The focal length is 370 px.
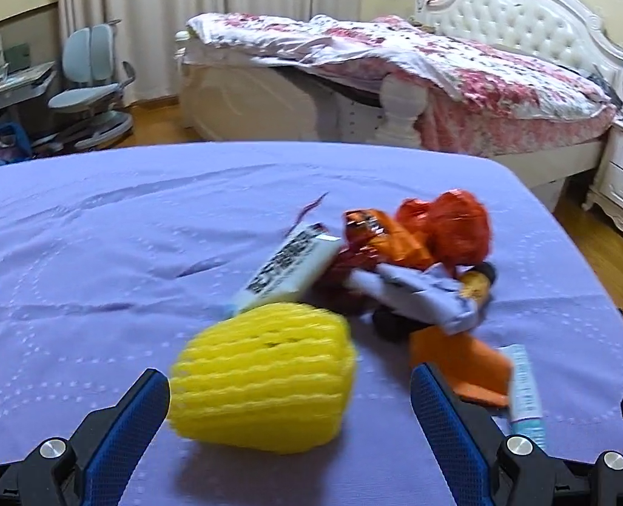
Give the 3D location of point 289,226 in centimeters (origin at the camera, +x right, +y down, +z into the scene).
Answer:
(-1.7, -2.0, 28.6)

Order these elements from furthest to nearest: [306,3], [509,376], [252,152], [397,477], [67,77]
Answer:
[306,3] > [67,77] > [252,152] > [509,376] > [397,477]

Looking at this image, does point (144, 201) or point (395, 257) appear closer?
point (395, 257)

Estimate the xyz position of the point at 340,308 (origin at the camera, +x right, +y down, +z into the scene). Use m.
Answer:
(0.017, 0.032, 0.217)

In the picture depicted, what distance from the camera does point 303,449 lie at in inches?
5.29

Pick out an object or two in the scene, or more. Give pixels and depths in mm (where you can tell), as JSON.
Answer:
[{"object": "purple cover", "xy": [41, 292], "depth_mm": 212}, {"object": "tube", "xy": [526, 389], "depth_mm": 161}, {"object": "yellow foam net", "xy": [266, 374]}, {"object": "barcoded pack", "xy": [290, 265], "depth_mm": 201}]

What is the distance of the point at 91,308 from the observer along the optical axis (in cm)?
20.6

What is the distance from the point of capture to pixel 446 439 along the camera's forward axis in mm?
85

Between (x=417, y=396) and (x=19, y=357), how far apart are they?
0.219 m

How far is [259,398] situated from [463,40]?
7.703 feet

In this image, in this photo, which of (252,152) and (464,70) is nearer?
(252,152)

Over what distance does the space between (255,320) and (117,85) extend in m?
2.333

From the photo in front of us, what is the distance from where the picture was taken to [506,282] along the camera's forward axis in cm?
24.3

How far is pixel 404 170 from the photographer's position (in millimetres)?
378

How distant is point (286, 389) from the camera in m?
0.120

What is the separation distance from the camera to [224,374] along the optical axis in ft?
0.412

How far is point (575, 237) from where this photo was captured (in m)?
1.428

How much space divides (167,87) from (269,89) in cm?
188.5
